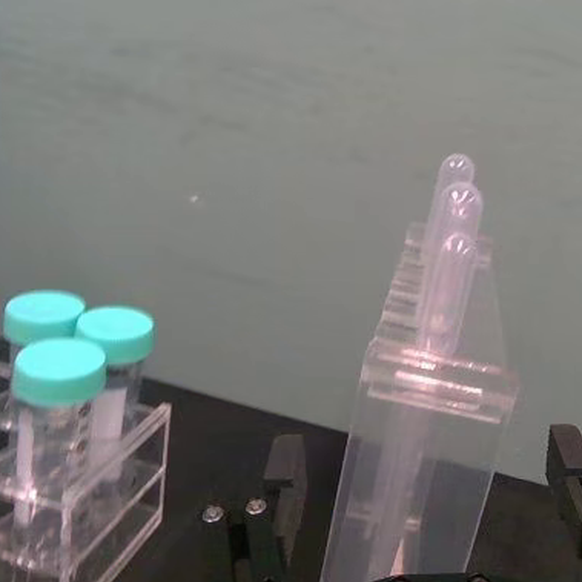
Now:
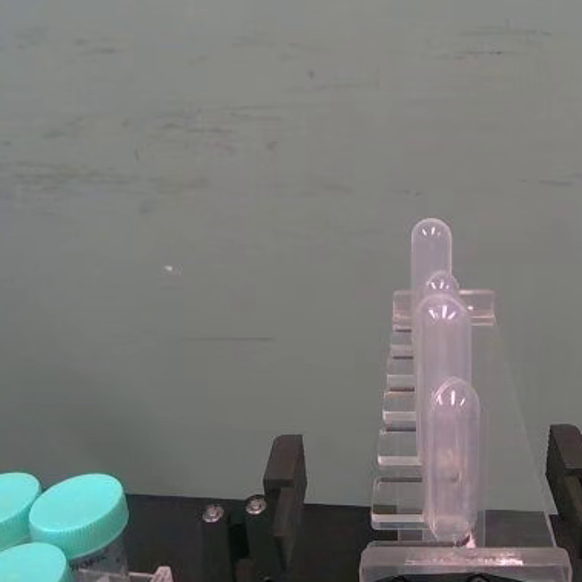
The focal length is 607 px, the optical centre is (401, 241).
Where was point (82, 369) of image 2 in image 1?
[85, 273]
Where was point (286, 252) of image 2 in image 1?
[302, 207]
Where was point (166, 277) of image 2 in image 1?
[186, 205]
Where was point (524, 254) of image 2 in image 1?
[517, 258]
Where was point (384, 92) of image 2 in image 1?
[427, 83]
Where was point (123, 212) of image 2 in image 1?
[163, 136]
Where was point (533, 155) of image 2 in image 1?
[546, 170]
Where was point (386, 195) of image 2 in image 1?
[405, 176]
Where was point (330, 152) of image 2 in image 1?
[365, 126]
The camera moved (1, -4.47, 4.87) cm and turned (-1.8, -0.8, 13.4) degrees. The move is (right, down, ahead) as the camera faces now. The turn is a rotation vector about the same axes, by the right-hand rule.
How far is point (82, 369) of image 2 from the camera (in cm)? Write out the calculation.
Match in image 1: (85, 273)
Lens distortion: small
With the camera's turn undone = (85, 273) rotated by (1.8, 0.8, -13.4) degrees = (110, 325)
Parallax in y = 325 - 369 = -44 px
Pixels from centre = 325 - 241 = 84 px
Depth = (focal length * move down - pixels from centre * move ahead) / parallax = (607 * (-4.47) - 84 * 4.87) / (-44) = (-2713.29 - 409.08) / (-44) = -3122.37 / (-44) = 71.0 cm
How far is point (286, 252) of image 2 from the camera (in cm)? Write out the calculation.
Match in image 1: (302, 207)
Lens distortion: small
With the camera's turn undone = (302, 207) rotated by (1.8, 0.8, -13.4) degrees = (303, 211)
Parallax in y = 211 - 252 = -41 px
Pixels from centre = 211 - 241 = -30 px
Depth = (focal length * move down - pixels from centre * move ahead) / parallax = (607 * (-4.47) - (-30) * 4.87) / (-41) = (-2713.29 - (-146.1)) / (-41) = -2567.19 / (-41) = 62.6 cm
